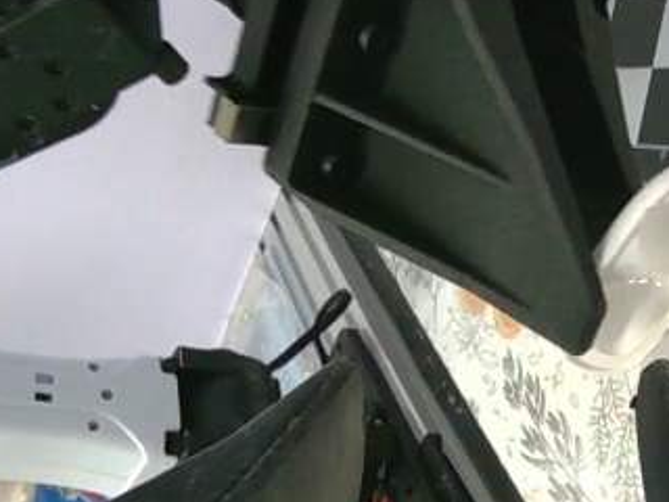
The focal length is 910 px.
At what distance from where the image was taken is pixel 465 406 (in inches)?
20.26

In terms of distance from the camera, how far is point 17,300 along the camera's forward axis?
0.810m

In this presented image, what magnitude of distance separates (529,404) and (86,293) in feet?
1.586

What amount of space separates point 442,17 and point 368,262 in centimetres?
46.4

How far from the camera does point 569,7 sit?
200 mm

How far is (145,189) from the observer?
2.589 feet

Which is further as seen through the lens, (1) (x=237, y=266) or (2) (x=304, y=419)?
(1) (x=237, y=266)

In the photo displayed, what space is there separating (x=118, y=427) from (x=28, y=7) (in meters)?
0.262

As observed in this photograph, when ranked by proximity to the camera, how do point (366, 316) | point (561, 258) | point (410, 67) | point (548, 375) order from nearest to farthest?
point (561, 258) → point (410, 67) → point (548, 375) → point (366, 316)

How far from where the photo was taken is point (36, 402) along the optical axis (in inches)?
18.15

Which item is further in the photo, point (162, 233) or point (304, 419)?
point (162, 233)

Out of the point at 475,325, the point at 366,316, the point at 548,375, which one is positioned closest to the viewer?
the point at 548,375

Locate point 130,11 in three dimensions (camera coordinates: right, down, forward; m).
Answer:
(-0.056, -0.067, 0.269)

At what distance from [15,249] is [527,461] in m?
0.495

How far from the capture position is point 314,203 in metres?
0.205

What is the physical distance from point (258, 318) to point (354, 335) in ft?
0.647

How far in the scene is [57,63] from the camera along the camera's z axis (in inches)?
10.82

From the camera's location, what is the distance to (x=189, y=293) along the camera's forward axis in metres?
0.859

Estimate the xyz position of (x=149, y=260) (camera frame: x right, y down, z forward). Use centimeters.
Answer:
(-15.6, 0.9, 82.7)

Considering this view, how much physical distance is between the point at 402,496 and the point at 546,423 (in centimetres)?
13.4

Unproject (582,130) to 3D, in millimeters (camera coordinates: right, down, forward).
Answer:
(56, -27, 198)

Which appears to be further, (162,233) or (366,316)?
(162,233)

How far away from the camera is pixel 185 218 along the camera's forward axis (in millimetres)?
816
